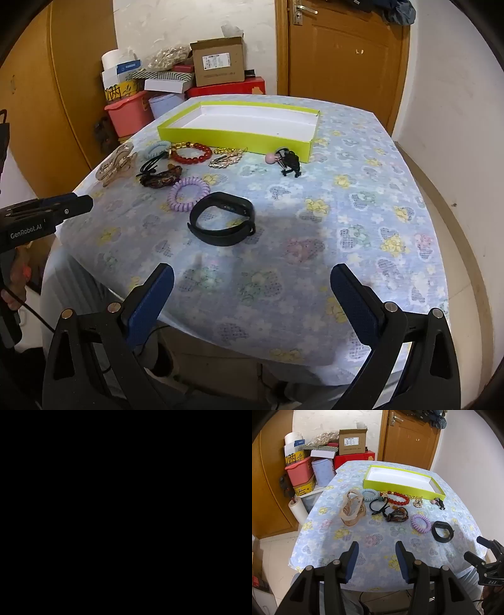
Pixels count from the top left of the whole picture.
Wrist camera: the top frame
Question: What's the camera's distance to the spot at [268, 324]? Tell me briefly.
Answer: Depth: 12 centimeters.

Question: Where along the depth axis is the spot at [240, 237], counting from the camera? Tell me briefly.
Answer: Maybe 17 centimeters.

Question: Which object, the table at [361, 188] or the spot at [221, 298], has more distance to the camera? Tell me briefly.
Answer: The table at [361, 188] is deeper.

Question: Please determine whether the spot at [270, 158] is closer to the camera than the spot at [333, 245].
Answer: no

